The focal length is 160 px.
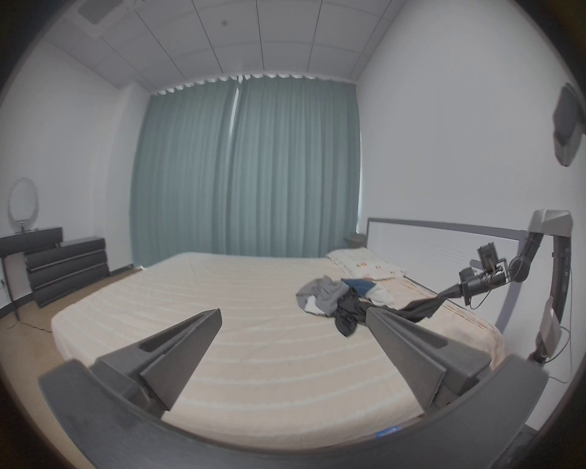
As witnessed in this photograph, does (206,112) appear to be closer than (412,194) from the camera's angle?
No

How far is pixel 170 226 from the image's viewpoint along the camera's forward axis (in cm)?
181.8

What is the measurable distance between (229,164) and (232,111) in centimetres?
76.2

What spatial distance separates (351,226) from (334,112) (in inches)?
61.76

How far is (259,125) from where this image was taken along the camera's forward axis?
5.732 ft

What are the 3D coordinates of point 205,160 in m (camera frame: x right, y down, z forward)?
(-1.103, -0.943, 1.758)

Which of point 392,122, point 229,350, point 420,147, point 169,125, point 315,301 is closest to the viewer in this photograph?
point 229,350

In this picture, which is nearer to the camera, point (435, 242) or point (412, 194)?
point (435, 242)

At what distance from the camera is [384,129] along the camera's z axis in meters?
1.284

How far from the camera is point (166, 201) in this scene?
1.778m

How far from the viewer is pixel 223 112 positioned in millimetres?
1691

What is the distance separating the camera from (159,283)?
784mm

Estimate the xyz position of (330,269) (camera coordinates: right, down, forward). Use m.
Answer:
(0.330, 0.297, 1.309)

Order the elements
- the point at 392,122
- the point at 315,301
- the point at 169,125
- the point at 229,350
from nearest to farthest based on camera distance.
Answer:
the point at 229,350
the point at 315,301
the point at 392,122
the point at 169,125

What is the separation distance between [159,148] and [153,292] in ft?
7.135

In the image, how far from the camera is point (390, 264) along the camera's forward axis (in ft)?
3.664

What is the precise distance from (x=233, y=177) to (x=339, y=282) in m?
1.698

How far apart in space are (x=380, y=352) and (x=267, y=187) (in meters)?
1.817

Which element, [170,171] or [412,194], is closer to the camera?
[412,194]

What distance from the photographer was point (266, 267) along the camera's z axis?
51.73 inches

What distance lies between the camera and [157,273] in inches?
36.03

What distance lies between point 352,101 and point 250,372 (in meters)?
2.860

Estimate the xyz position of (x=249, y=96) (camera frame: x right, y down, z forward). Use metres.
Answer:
(-0.579, -1.857, 1.683)
